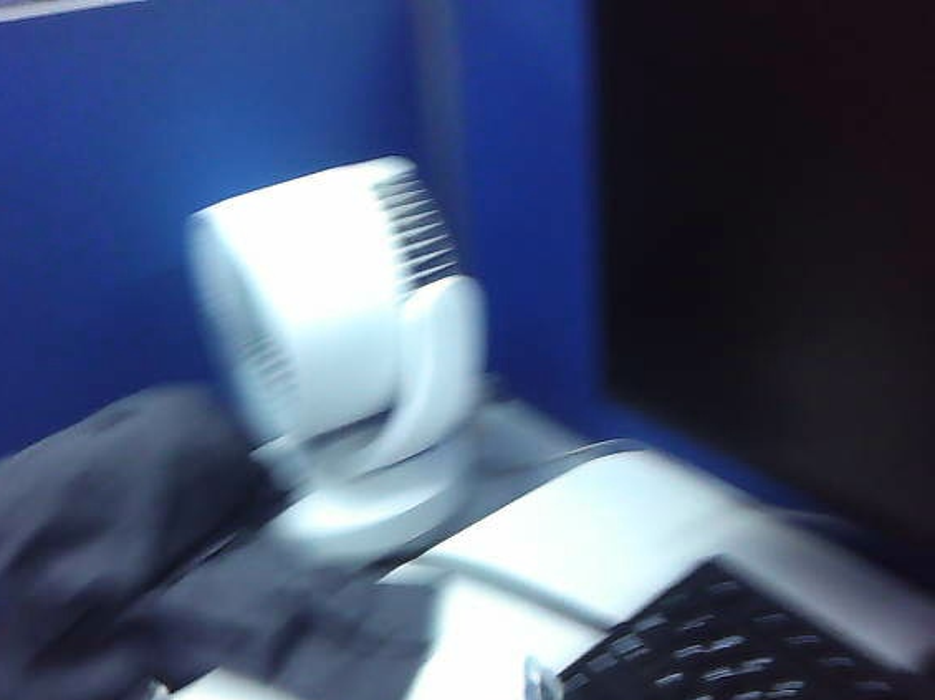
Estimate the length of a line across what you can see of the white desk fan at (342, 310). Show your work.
Physical span ≈ 29.2 cm
Endpoints: (299, 179), (416, 533)
Apparent span = √((416 - 299)² + (533 - 179)²) = 373 px
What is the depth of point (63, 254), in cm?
60.2
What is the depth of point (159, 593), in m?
0.49
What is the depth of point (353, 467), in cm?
64.0
